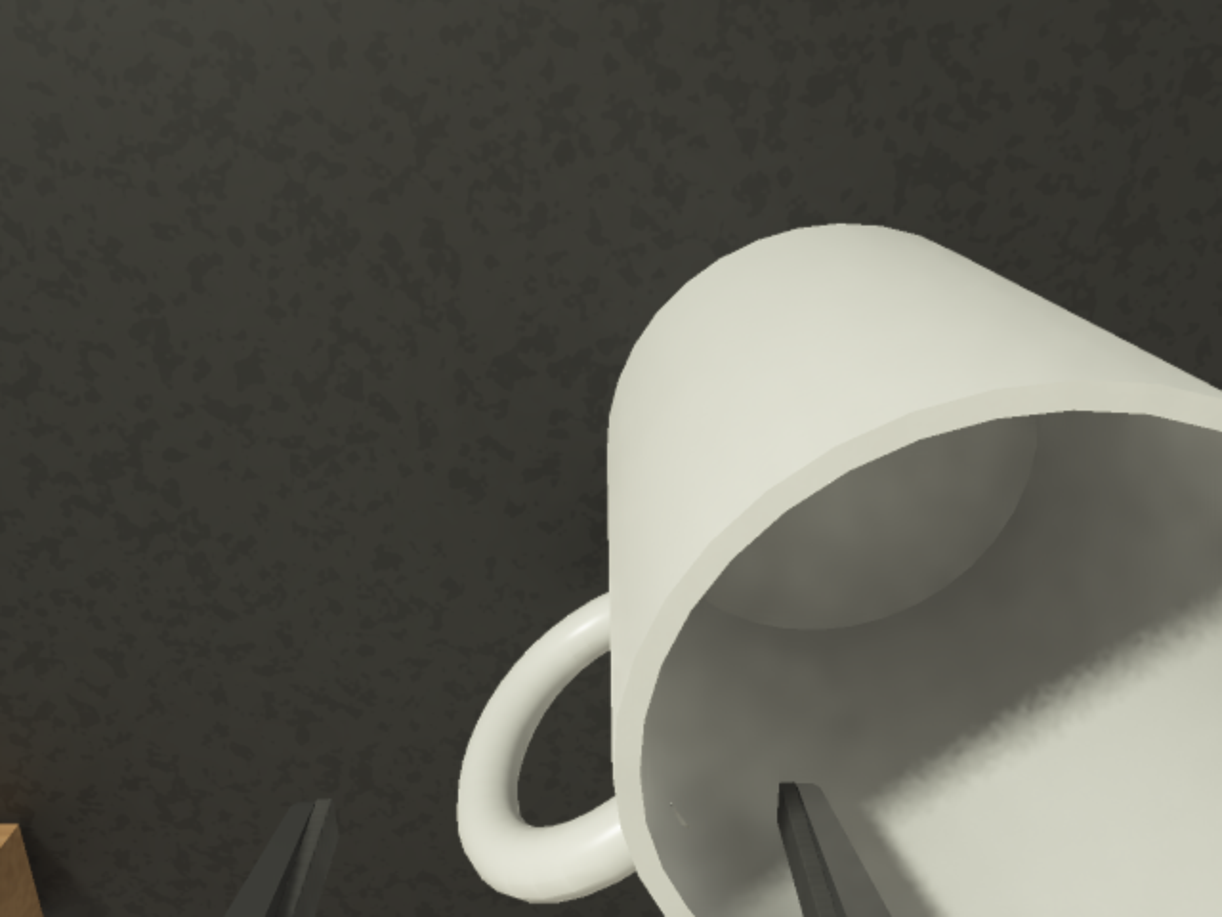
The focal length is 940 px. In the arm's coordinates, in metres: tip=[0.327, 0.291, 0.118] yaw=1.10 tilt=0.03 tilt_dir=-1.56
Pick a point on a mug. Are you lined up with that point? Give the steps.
Mug: at (890, 604)
Where the gripper would land: (567, 646)
Offset right in the picture ≈ 0.068 m
Offset up in the picture ≈ -0.007 m (measured in the arm's xy plane; from this camera angle, the point appears above the landing spot)
Picture right, in the arm's axes = (cos(yaw), sin(yaw)) = (cos(1.10), sin(1.10)) = (0.454, 0.891)
Picture up, in the arm's axes = (-sin(yaw), cos(yaw)) = (-0.891, 0.454)
Move = offset right × picture right + offset up × picture up = 0.068 × (0.454, 0.891) + (-0.007) × (-0.891, 0.454) = (0.037, 0.057) m
New position = tip + move = (0.327, 0.291) + (0.037, 0.057) = (0.364, 0.348) m
Length of the move = √(0.037² + 0.057²) = 0.068 m
Lined up (within 0.02 m)? 0.068 ≥ 0.02, so no
